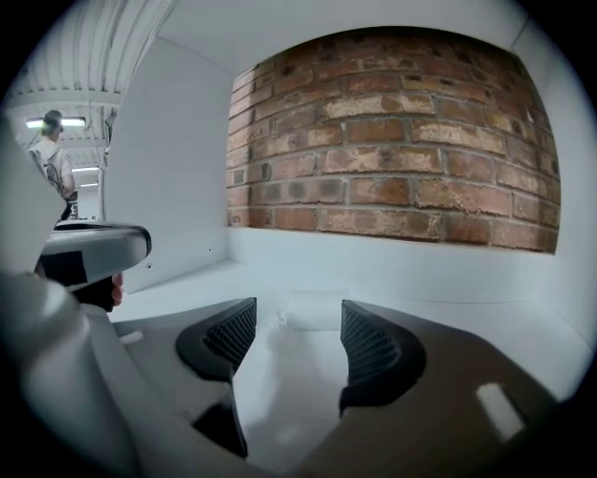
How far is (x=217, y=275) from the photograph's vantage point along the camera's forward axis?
0.24 metres

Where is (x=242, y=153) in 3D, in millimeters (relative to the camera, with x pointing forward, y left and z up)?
(358, 164, 232)

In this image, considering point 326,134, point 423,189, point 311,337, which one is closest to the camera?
point 311,337

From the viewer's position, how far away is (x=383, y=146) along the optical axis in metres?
0.21

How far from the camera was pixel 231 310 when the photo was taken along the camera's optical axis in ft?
0.23

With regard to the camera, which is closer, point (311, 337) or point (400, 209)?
point (311, 337)

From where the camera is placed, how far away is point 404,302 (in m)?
0.16

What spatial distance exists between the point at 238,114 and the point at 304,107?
237 mm

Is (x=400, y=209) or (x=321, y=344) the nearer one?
(x=321, y=344)

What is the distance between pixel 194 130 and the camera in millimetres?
209

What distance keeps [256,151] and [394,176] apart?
326 millimetres

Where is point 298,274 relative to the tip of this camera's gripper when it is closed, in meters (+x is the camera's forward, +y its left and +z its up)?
(0.135, -0.005, -0.017)

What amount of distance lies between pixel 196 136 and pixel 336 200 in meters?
0.32

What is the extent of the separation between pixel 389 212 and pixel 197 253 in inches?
15.23

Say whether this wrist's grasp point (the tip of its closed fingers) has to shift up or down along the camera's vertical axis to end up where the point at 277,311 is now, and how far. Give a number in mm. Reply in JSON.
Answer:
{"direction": "down", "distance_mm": 44}

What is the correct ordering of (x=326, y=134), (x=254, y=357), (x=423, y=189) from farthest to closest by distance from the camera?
1. (x=326, y=134)
2. (x=423, y=189)
3. (x=254, y=357)

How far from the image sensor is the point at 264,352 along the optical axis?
4.03 inches

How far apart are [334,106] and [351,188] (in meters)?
0.18

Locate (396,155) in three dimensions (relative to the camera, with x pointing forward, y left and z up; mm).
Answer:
(204, -176, 142)

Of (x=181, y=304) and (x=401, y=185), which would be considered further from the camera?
(x=401, y=185)

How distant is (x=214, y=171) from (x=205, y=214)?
3.89 inches

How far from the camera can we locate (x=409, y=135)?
0.604ft

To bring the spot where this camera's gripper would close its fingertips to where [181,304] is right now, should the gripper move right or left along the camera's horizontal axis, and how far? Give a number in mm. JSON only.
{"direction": "left", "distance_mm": 156}

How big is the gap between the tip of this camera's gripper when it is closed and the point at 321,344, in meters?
0.06

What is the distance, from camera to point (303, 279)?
236 mm

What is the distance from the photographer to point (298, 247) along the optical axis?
232 millimetres

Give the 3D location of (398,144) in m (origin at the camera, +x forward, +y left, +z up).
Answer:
(0.198, -0.181, 0.163)
